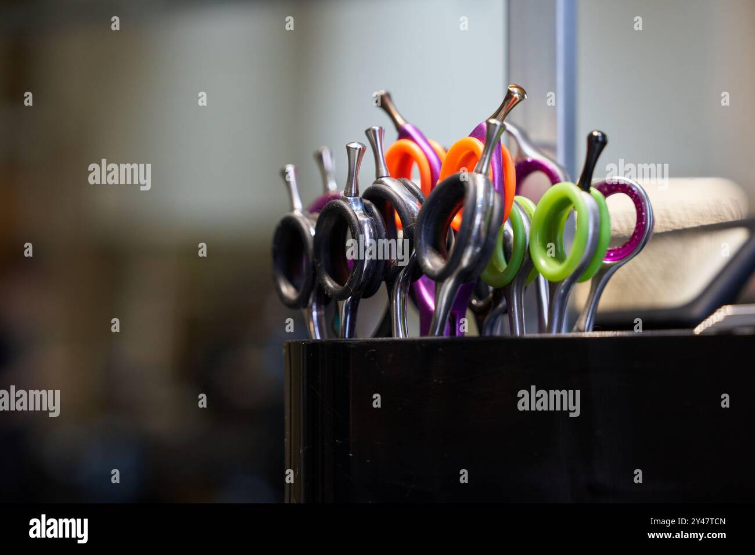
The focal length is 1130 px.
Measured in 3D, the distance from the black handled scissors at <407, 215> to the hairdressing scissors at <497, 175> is 30 mm.
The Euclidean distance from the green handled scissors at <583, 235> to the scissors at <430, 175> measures 67 mm.
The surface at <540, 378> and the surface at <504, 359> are 11 mm apart.
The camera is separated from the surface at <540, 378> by 310 mm.
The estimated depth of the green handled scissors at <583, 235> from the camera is 343 mm.
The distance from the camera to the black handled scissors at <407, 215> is 347 mm.
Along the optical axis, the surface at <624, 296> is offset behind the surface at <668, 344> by 206 mm.
